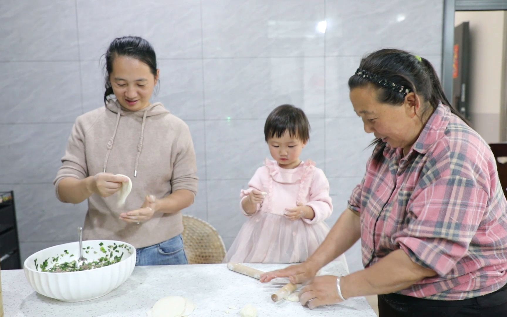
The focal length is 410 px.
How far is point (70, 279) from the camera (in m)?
1.11
